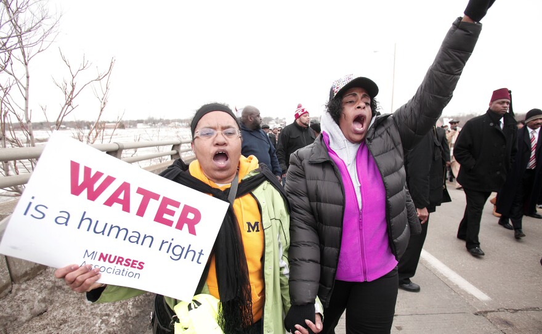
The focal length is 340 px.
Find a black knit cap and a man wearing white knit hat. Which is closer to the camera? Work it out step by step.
Black knit cap: pixel (208, 110), depth ≈ 129.2 cm
Man wearing white knit hat: pixel (294, 137), depth ≈ 387.8 cm
Compare the depths: 129.2 < 387.8
Closer: black knit cap
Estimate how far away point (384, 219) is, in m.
1.427
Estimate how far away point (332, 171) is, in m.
1.407
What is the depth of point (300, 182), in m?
1.438
